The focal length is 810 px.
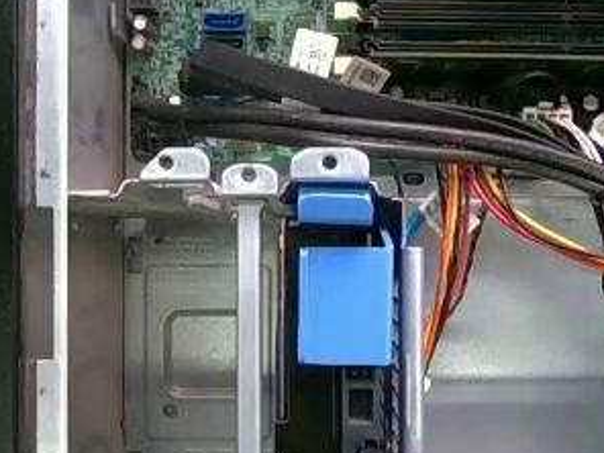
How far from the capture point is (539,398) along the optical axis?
0.331 m

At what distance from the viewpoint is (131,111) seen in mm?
312

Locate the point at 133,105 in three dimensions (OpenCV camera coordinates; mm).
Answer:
(-62, -45, 303)

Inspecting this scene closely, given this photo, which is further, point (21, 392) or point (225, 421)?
point (225, 421)

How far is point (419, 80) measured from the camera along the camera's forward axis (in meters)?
0.312

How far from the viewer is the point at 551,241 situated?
0.248 meters

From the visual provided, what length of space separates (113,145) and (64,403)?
155mm

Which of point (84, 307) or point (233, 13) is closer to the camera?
point (84, 307)

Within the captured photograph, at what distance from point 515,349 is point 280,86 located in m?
0.157

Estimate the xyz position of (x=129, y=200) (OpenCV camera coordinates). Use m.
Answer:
(-0.043, -0.006, 0.204)

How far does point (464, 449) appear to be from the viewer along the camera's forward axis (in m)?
0.330

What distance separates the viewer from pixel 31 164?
0.169 meters

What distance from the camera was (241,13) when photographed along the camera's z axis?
1.040 ft

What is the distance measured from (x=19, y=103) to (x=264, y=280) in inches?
2.56

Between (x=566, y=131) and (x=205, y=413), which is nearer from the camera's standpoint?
(x=566, y=131)

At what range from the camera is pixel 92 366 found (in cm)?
27.8

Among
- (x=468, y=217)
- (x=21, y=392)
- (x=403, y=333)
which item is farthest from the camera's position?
(x=468, y=217)

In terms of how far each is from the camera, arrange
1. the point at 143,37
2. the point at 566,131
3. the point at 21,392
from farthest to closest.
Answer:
the point at 143,37
the point at 566,131
the point at 21,392

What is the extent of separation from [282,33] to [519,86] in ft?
0.310

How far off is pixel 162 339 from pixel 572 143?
0.178 m

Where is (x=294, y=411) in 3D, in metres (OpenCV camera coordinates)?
(-0.002, 0.042, 0.182)

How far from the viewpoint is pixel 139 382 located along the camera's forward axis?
33.1 centimetres

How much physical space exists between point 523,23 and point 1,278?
0.745 feet
